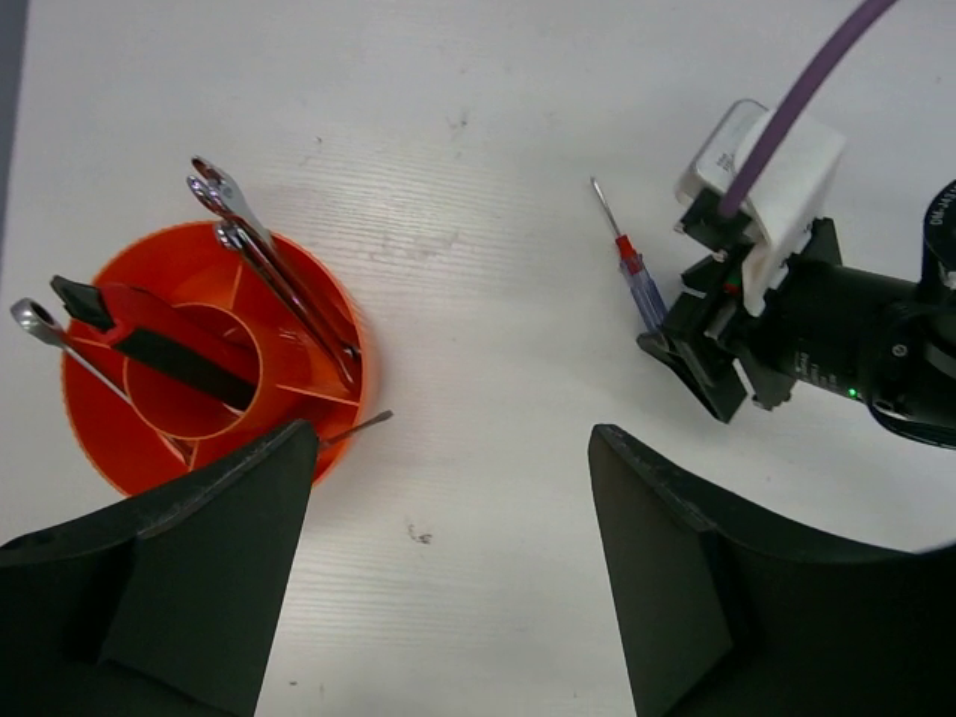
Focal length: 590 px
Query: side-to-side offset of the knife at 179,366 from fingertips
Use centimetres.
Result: left by 12 centimetres
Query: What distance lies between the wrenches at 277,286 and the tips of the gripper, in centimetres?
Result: 18 centimetres
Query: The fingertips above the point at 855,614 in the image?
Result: yes
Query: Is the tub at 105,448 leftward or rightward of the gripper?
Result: left
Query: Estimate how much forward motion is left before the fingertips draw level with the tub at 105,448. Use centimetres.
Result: 7 centimetres
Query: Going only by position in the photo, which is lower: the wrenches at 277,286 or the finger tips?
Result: the finger tips
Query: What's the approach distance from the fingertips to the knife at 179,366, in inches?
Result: 3 inches
